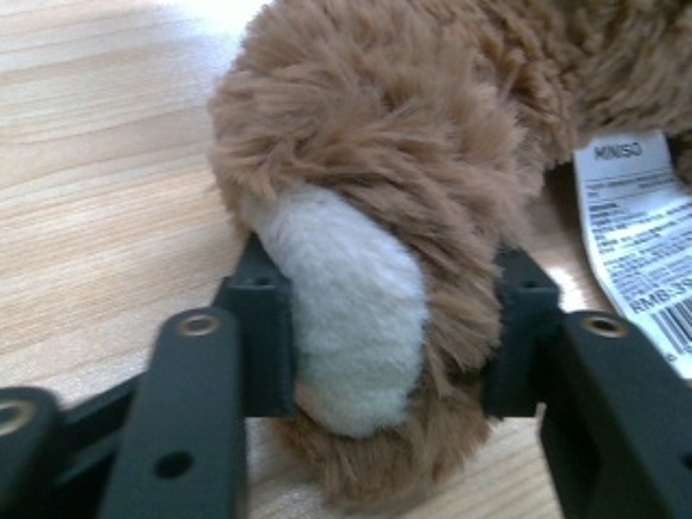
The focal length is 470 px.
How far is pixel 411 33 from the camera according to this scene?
9.3 cm

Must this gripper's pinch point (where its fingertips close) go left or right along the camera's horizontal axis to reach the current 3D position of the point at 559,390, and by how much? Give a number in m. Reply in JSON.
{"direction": "right", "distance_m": 0.029}

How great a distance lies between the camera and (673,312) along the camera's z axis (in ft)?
0.419

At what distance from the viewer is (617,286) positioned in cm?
12.9

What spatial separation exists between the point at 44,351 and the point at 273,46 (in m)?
0.089

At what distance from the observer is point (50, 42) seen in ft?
0.539

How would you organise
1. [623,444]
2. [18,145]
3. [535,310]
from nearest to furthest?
[623,444] < [535,310] < [18,145]

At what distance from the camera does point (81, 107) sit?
0.151 metres

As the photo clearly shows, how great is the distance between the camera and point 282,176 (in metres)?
0.084

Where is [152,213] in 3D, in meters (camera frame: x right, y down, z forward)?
(-0.055, -0.013, 0.134)

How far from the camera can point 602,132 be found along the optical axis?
12.7 cm

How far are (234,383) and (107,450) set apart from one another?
0.019 metres

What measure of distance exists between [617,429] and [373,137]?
0.188 feet

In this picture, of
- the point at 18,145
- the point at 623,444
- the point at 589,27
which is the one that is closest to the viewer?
the point at 623,444

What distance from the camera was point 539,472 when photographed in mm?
109

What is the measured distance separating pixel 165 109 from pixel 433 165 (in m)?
0.108

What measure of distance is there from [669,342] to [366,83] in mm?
103

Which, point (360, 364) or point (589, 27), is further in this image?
point (589, 27)

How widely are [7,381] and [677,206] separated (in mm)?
191

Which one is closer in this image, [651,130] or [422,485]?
[422,485]

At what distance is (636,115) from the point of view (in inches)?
4.78

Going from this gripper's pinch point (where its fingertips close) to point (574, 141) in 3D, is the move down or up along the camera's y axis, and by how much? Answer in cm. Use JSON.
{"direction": "up", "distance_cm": 2.5}

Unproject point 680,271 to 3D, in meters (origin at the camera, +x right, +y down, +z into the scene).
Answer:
(0.096, 0.003, 0.134)

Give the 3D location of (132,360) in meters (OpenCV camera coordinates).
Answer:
(-0.052, 0.024, 0.113)

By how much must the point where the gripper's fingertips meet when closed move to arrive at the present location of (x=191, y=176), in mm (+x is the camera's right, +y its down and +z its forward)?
(-51, -21, 33)

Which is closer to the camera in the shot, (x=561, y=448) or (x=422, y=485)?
(x=561, y=448)

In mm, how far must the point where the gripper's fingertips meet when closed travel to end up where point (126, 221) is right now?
71
